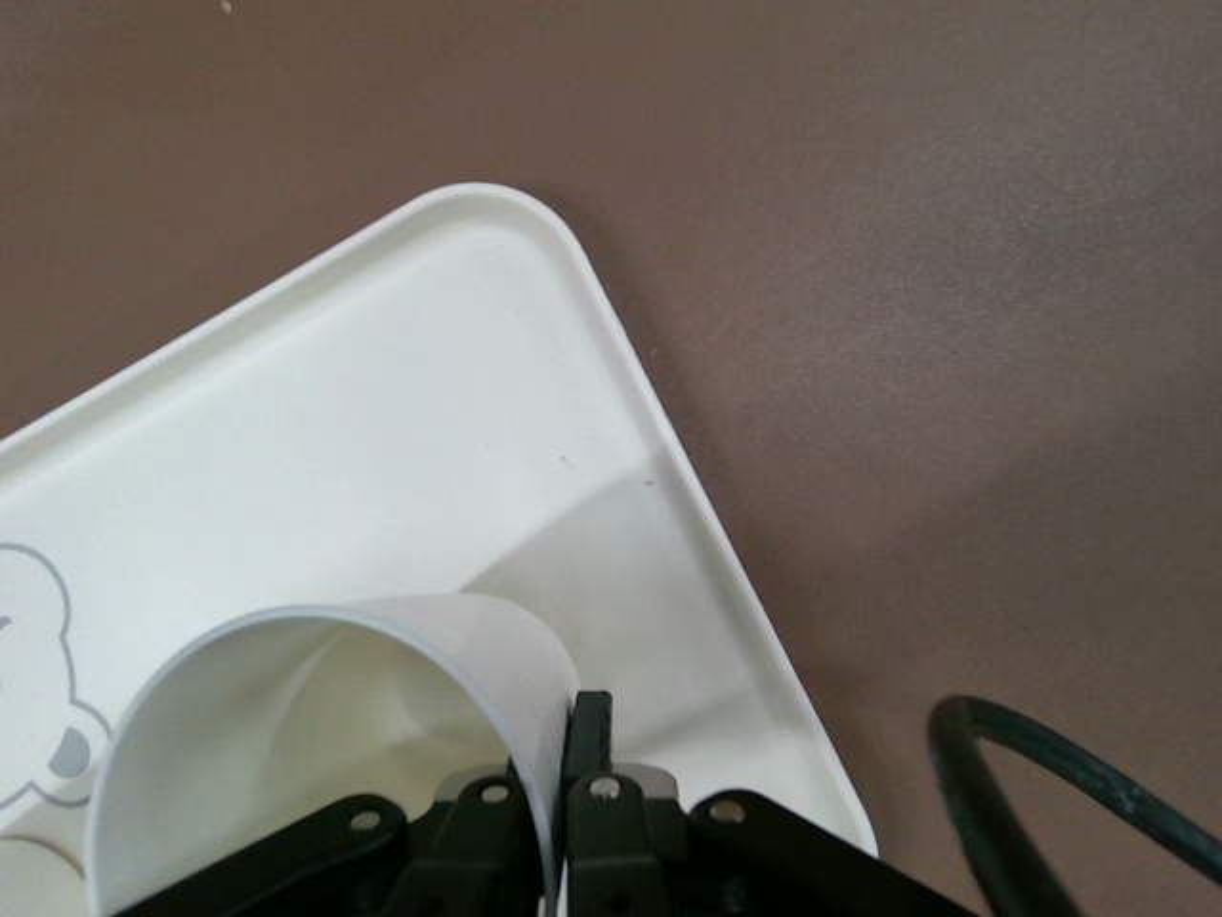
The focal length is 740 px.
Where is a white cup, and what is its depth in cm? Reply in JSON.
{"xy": [291, 711], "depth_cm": 16.2}
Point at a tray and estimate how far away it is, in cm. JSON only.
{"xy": [426, 415], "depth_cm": 20.5}
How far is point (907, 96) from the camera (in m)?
0.191
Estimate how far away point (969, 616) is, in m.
0.187
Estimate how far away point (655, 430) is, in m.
0.195
